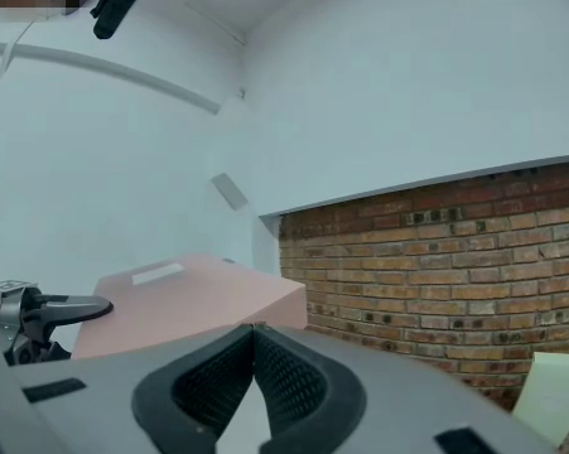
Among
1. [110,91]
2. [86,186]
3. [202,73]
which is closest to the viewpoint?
[86,186]

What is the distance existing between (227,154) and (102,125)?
2.230 feet

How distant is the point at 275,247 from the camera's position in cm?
115.7

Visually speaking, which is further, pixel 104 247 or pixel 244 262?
pixel 244 262

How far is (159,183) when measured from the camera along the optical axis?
2.653ft

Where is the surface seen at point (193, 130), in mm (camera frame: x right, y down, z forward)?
(-531, -599, 1009)

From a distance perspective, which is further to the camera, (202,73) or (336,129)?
(202,73)

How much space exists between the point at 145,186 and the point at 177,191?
164 mm

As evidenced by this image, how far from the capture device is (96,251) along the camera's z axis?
0.545 metres

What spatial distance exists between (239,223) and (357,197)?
642mm

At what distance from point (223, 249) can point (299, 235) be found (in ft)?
1.424

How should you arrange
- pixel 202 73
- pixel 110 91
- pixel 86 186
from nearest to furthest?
pixel 86 186
pixel 110 91
pixel 202 73

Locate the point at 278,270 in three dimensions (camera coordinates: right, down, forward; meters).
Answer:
(-0.035, 0.263, 1.136)

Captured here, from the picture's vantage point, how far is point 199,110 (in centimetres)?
106.4

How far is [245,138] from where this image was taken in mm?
1135

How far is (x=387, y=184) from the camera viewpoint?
0.652 metres

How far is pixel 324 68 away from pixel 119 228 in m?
1.225

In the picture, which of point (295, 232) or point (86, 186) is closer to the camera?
point (86, 186)

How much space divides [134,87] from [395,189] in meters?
1.398

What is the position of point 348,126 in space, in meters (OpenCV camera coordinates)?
(0.273, -0.410, 0.744)

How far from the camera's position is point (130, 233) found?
2.192 feet

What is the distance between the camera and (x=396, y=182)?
63.3 centimetres

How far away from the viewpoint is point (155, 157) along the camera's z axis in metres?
0.811
